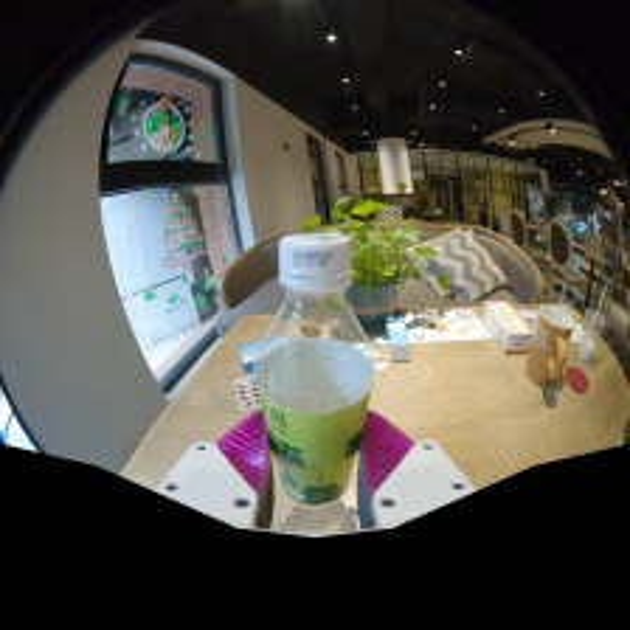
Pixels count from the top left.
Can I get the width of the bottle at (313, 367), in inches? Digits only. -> 1.8
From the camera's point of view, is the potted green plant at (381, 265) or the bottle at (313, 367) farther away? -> potted green plant
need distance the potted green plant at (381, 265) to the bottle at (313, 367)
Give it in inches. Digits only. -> 16.7
